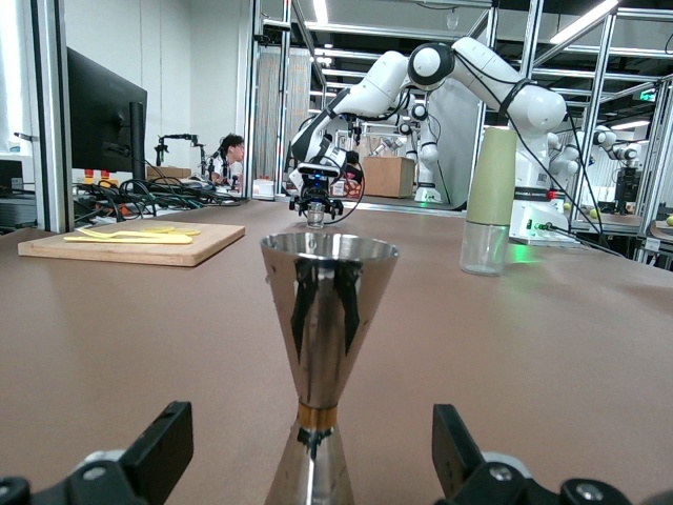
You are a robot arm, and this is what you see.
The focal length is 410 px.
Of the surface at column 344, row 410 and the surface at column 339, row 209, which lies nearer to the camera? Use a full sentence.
Of the surface at column 344, row 410 and the surface at column 339, row 209, nearest the camera position is the surface at column 344, row 410.

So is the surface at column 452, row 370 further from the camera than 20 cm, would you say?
yes

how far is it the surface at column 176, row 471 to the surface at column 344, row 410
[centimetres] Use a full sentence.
As the crow flies, the surface at column 176, row 471 to the surface at column 344, row 410 is 12.5 cm.

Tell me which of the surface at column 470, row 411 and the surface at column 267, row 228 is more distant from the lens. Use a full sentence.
From the camera's viewpoint, the farther of the surface at column 470, row 411 and the surface at column 267, row 228 is the surface at column 267, row 228.

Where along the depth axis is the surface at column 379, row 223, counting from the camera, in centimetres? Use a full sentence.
The range from the camera to the surface at column 379, row 223 is 134.3 cm.

